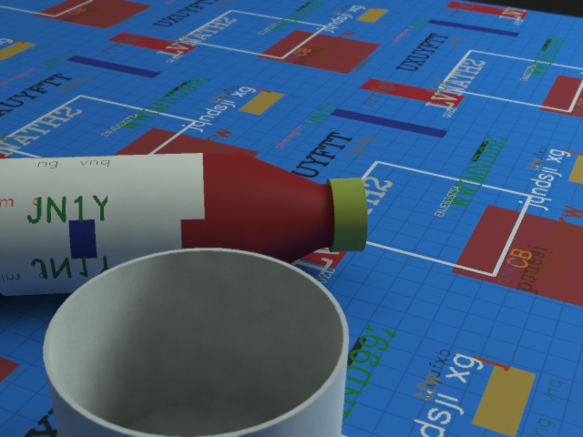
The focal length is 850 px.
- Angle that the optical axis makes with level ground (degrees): 31
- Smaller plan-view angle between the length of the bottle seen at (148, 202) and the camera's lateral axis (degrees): 6
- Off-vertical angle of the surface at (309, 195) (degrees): 55
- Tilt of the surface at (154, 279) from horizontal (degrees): 89
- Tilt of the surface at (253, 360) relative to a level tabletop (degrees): 89
